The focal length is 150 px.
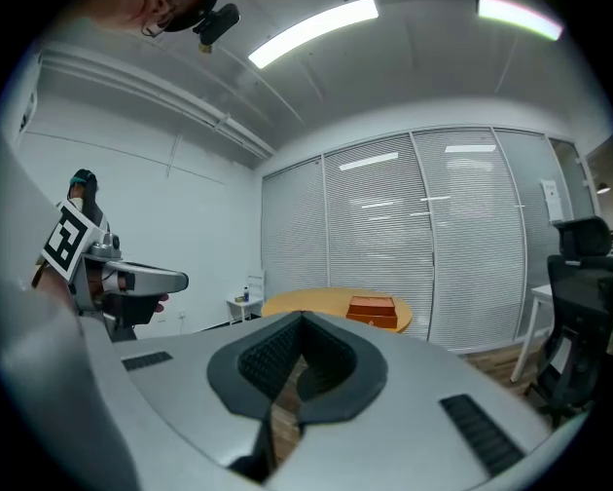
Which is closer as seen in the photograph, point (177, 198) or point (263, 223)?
point (177, 198)

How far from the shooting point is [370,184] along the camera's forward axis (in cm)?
145.2

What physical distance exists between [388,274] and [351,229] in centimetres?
60.1

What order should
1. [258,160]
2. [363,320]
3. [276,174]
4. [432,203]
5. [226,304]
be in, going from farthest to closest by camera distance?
1. [258,160]
2. [276,174]
3. [226,304]
4. [432,203]
5. [363,320]

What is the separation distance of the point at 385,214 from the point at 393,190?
0.27 meters

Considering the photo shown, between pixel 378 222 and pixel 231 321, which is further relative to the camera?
pixel 231 321

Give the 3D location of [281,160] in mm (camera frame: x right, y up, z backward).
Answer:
(-391, 1337, -2095)

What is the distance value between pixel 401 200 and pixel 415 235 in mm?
376

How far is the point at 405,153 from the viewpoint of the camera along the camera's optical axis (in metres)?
1.25

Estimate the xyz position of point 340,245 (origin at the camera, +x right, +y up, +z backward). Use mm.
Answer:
(373, 5, -1607)

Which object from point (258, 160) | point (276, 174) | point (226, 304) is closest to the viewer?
point (226, 304)

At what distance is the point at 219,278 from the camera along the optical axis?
1.83m

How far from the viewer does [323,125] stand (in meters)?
1.76

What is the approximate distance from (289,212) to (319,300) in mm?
1297

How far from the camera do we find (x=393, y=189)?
1325 mm

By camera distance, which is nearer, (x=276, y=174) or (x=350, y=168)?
(x=350, y=168)

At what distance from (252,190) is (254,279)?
1495mm

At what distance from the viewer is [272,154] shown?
219.6 cm

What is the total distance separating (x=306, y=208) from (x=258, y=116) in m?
2.02

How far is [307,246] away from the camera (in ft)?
5.94

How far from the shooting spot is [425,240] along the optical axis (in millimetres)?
1164

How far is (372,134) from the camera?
1.43 m

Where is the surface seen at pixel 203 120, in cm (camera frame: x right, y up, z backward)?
(-130.3, 157.2, -127.5)
